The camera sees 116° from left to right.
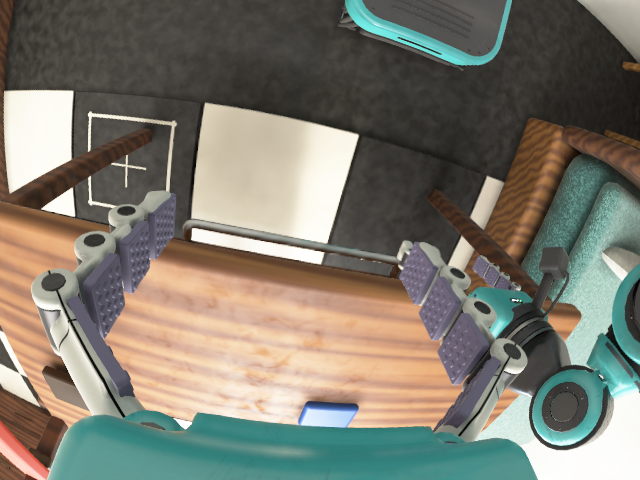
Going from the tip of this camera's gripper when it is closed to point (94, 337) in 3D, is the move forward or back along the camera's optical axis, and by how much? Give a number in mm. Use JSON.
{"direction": "back", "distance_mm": 91}

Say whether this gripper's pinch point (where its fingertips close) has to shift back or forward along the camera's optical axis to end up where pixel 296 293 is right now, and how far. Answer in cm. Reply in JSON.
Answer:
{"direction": "forward", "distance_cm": 24.0}

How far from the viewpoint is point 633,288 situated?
0.149 m

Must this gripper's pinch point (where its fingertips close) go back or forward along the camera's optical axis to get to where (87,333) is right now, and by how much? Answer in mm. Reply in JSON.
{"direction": "back", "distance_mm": 91}

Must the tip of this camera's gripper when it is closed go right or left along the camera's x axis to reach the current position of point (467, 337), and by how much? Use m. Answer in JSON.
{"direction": "right", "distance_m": 0.064}

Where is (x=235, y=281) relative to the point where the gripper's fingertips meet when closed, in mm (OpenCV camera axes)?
(-91, 52, 225)

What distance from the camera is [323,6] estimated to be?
0.835 meters

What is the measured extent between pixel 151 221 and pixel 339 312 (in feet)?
1.071

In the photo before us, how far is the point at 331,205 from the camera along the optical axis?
1.162 metres

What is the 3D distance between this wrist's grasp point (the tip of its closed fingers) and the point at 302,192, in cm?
99.6

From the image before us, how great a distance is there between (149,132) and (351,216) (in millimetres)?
801

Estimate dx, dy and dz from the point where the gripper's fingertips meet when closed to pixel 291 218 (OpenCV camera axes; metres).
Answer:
(-0.094, -0.079, 1.026)

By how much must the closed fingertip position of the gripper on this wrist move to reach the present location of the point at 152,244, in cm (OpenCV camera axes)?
(-5.7, 0.3, -3.0)

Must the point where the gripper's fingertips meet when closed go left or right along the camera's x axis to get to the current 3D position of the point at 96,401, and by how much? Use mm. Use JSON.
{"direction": "left", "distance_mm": 36}

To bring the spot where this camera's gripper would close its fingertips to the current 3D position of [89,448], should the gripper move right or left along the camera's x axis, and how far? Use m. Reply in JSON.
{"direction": "left", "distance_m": 0.018}

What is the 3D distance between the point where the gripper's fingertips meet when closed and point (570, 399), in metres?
0.223

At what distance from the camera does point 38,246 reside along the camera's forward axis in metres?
0.328

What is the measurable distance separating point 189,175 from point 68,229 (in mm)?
774

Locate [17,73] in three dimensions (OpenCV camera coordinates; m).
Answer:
(-1.272, -0.700, 0.761)

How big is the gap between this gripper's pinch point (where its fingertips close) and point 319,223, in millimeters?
1047
